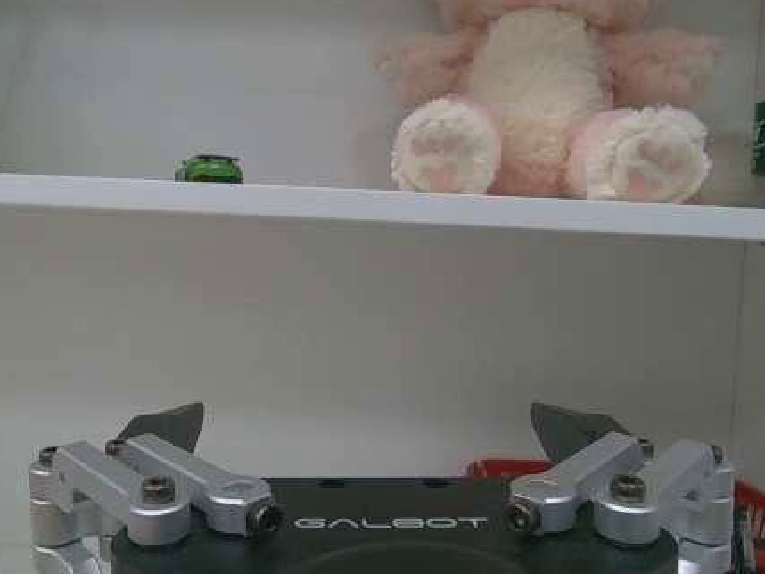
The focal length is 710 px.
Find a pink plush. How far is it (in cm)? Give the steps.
Location: (546, 95)
Endpoints: (424, 35), (718, 48)
Apparent span = √((718 − 424)² + (48 − 35)²) = 294 px
Physical span ≈ 21.1 cm
Depth = focal length × physical span ÷ apparent span = 710 × 21.1 ÷ 294 = 51.0 cm
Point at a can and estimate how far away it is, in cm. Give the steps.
Location: (205, 166)
Endpoints: (181, 166), (240, 169)
Apparent span = √((240 − 181)² + (169 − 166)²) = 59 px
Physical span ≈ 4.0 cm
Depth = focal length × physical span ÷ apparent span = 710 × 4.0 ÷ 59 = 48.1 cm
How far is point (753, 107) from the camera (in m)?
0.631
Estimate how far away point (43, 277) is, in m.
0.666
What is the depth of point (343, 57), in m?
0.645
